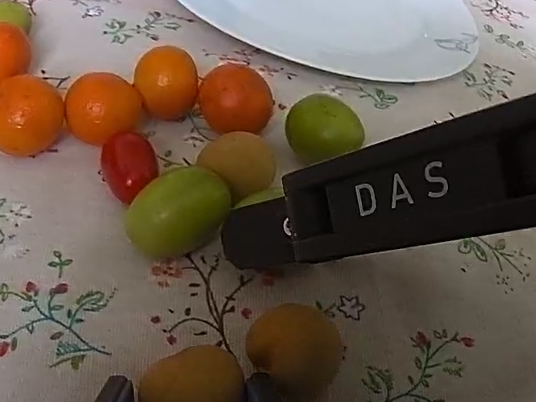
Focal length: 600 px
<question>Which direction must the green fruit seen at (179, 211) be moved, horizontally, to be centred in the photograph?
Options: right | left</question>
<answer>right</answer>
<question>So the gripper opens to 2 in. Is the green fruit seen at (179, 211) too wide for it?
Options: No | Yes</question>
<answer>No</answer>
